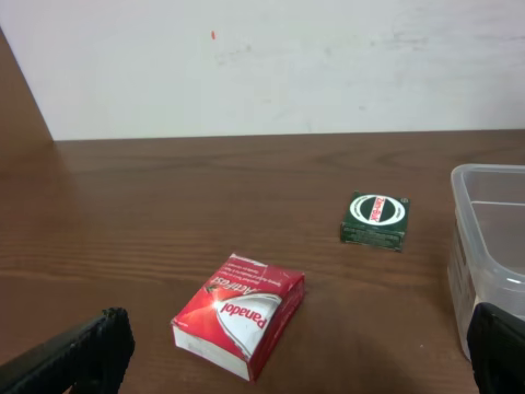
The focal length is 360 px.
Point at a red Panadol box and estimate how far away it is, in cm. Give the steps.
Location: (240, 329)
Opposite edges: (208, 360), (263, 264)
Apparent size = √((263 − 208)² + (360 − 264)²) = 111 px
True size ≈ 8.2 cm
Depth = focal length × true size / apparent size = 360 × 8.2 / 111 = 26.6 cm
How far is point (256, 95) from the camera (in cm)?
59.3
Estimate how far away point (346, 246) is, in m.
0.367
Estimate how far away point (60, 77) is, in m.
0.620
